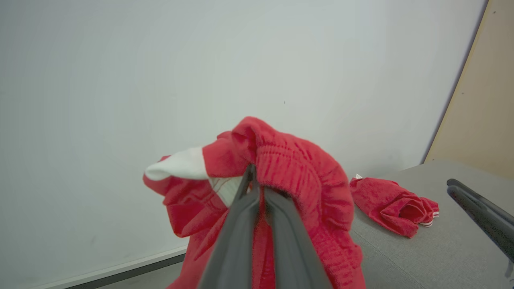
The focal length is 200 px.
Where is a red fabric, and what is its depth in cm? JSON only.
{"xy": [396, 209], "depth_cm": 48.1}
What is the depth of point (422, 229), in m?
0.491
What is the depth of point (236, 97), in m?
0.593
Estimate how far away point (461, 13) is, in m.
1.010
